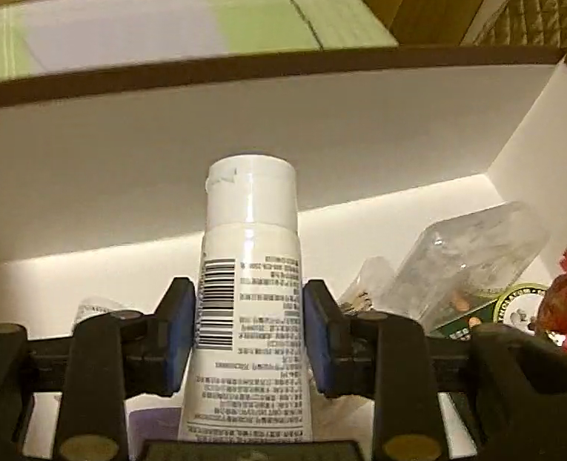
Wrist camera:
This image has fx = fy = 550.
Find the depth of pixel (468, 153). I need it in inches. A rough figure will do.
13 in
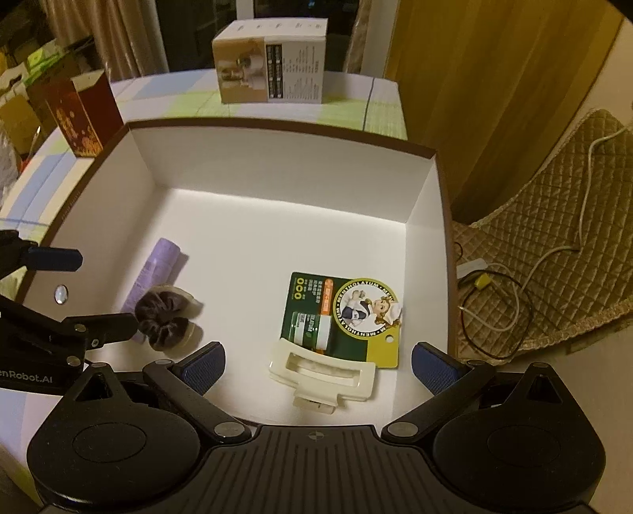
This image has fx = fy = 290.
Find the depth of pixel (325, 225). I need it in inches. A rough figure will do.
13 in
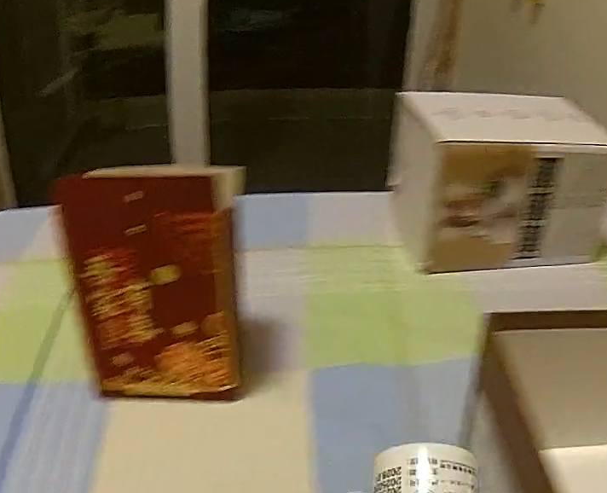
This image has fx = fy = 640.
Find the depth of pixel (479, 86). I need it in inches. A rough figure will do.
50 in
